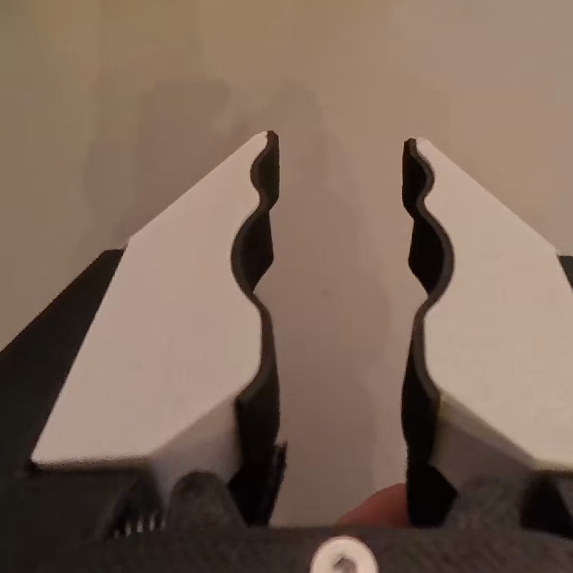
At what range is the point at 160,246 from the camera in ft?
0.318

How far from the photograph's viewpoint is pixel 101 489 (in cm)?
6.7

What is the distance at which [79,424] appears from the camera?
7.3 centimetres

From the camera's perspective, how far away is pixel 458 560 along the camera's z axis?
0.054 meters

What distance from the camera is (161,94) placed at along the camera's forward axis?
0.259m

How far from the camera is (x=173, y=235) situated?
9.9 centimetres

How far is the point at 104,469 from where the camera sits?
0.226ft

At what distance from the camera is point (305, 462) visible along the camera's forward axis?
0.197 metres
